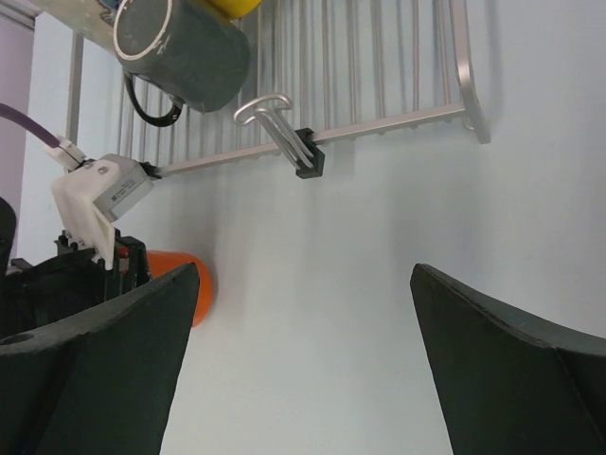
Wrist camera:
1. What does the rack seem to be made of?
It seems to be made of metal wire.
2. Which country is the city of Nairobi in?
Kenya
3. How long would a straight line from the grey cup located at 185,47 to the surface at 124,173 be in inches?
Roughly 4.6 in.
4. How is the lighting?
The lighting is soft and fairly dim, with no harsh shadows.
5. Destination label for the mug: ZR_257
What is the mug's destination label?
ZR_257
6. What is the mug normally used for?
It is normally used for drinking hot drinks such as coffee or tea.
7. How far does the rack bars located at 379,57 lie from the point of view of this shot in inches?
Roughly 12.9 in.
